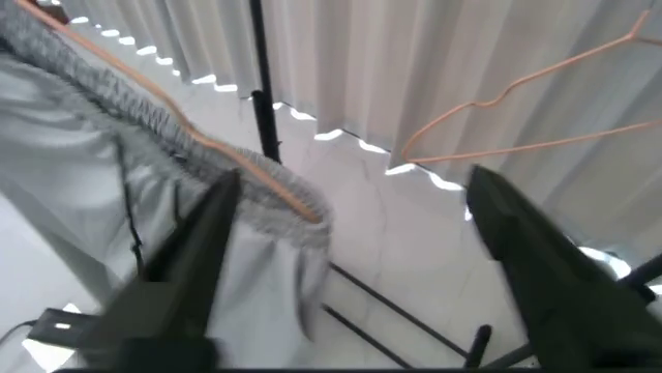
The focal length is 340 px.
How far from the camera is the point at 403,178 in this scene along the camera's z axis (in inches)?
56.01

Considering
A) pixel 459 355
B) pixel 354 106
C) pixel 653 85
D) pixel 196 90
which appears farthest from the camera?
pixel 196 90

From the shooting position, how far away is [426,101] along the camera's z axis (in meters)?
1.196

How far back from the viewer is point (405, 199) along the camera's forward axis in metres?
1.366

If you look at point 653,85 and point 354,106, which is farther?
point 354,106

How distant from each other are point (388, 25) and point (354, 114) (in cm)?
44.8

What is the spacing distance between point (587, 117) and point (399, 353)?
2.891ft

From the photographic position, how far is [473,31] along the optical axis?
0.957 meters

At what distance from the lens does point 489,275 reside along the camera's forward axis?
3.873ft

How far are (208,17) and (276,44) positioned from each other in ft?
1.162

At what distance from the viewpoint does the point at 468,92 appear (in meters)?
1.088

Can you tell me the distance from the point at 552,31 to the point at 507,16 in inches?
4.68

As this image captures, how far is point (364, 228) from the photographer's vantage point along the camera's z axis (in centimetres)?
129.6

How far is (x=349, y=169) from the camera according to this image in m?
1.459

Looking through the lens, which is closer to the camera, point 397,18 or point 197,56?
point 397,18

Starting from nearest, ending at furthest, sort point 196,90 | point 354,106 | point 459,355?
point 459,355 < point 354,106 < point 196,90

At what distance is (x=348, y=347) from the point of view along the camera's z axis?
1.044 metres

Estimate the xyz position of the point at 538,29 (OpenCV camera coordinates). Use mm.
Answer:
(553, -404, 857)

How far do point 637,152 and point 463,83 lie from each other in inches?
20.06

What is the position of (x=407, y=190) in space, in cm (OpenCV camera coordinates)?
(33.6, 1.9, 139.1)

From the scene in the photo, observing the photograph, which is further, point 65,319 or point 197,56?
point 197,56

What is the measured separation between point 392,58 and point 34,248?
1.480 meters

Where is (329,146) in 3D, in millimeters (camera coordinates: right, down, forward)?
(15, -177, 1534)
